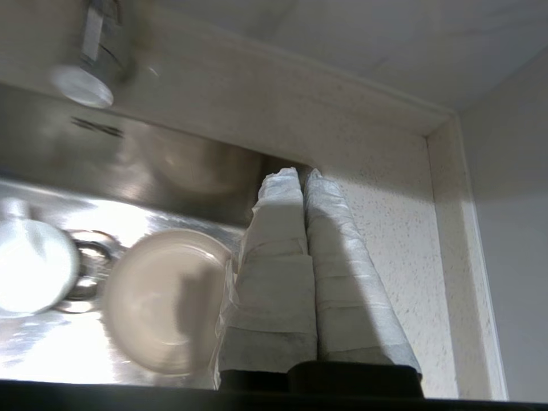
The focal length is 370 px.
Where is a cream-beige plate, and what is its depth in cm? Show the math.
Pixel: (162, 298)
Endpoints: (151, 369), (174, 230)
Size in pixels = √((174 − 151)² + (369 − 230)²) = 141 px
Actual size ≈ 19.0 cm
Distance = focal length × actual size / size in pixels = 370 × 19.0 / 141 = 49.9 cm
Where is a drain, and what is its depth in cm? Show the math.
Pixel: (99, 247)
Endpoints: (82, 312), (95, 231)
Size in pixels = √((95 − 82)² + (312 − 231)²) = 82 px
Actual size ≈ 11.0 cm
Distance = focal length × actual size / size in pixels = 370 × 11.0 / 82 = 49.6 cm
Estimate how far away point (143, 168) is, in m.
0.454
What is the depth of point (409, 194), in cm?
45.3
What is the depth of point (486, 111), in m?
0.439
